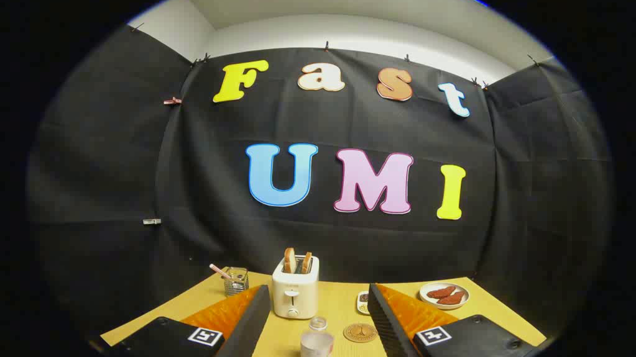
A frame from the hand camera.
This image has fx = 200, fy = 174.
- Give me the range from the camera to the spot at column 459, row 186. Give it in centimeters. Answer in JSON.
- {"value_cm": 84.4}
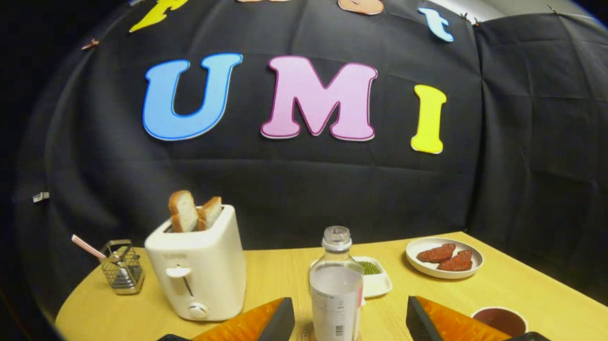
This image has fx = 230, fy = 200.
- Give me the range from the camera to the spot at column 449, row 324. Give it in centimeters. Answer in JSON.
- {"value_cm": 7.3}
